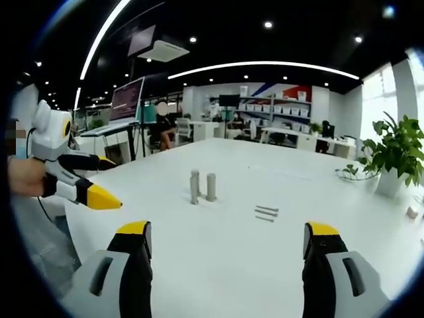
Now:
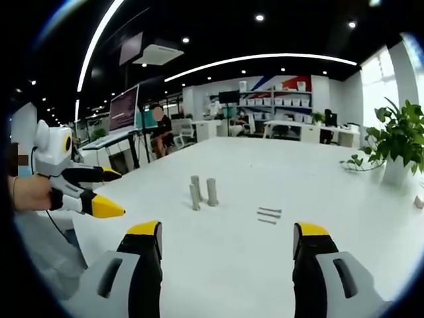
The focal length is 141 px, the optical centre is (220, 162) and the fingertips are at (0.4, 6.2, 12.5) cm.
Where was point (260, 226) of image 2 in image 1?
[258, 224]
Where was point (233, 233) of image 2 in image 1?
[231, 228]
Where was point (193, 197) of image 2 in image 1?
[192, 190]
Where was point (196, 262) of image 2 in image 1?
[193, 257]
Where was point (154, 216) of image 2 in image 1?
[149, 211]
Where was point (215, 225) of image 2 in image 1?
[213, 220]
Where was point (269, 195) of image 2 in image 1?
[267, 195]
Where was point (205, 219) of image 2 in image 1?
[203, 214]
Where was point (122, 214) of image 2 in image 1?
[119, 206]
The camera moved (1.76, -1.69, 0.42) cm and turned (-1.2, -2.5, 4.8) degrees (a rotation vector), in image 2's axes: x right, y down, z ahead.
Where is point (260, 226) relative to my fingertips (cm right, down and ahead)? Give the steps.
In image 1: (258, 224)
Lens distortion: small
Corrected for the turn = (258, 224) rotated by (1.2, 2.5, -4.8) degrees = (269, 218)
Parallax in x = 269 - 260 = 9 px, too small to triangulate
Depth ≈ 24.5 cm
Right of the camera ≈ 7.8 cm
Down from the camera ≈ 12.4 cm
Offset = (right, down, depth) - fingertips = (7.8, 12.4, 24.5) - (0.4, 6.2, 12.5) = (7.4, 6.2, 12.0) cm
Between the fingers? no
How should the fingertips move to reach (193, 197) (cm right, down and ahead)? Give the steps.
In image 1: (192, 190)
Lens distortion: small
Corrected for the turn = (192, 190) rotated by (1.2, 2.5, -4.8) degrees = (201, 189)
Parallax in x = 201 - 193 = 8 px, too small to triangulate
Depth ≈ 30.8 cm
Right of the camera ≈ -6.2 cm
Down from the camera ≈ 7.9 cm
Offset = (right, down, depth) - fingertips = (-6.2, 7.9, 30.8) - (0.4, 6.2, 12.5) = (-6.6, 1.7, 18.3) cm
Between the fingers? no
